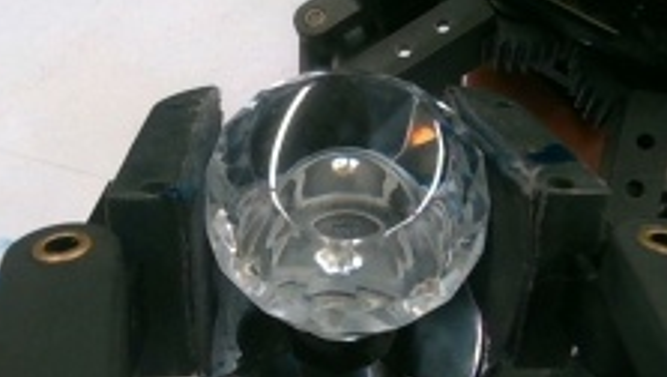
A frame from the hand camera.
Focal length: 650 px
[request] What's the z-distance of the point at x=623, y=264 from the camera?
[reply] ~7.4 cm
[request] Which of these two is further from the camera: the point at x=614, y=184, the point at x=456, y=258?
[reply] the point at x=614, y=184
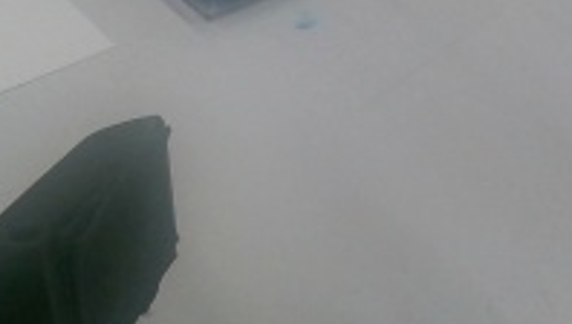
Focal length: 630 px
[request] What's the z-distance of the point at x=538, y=21 from the camera?
[reply] ~30.1 cm
[request] Which of these two is further from the camera: the point at x=521, y=91, the point at x=353, y=209?
[reply] the point at x=521, y=91
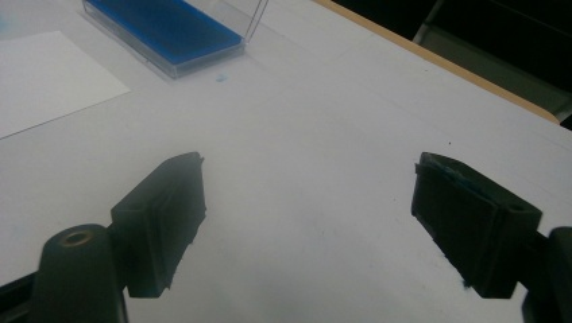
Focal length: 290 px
[request] What's the z-distance of the point at x=390, y=246 from the camera?
[reply] ~18.8 cm
[request] Which of these two is further from the camera: the point at x=505, y=105, the point at x=555, y=158?
[reply] the point at x=505, y=105
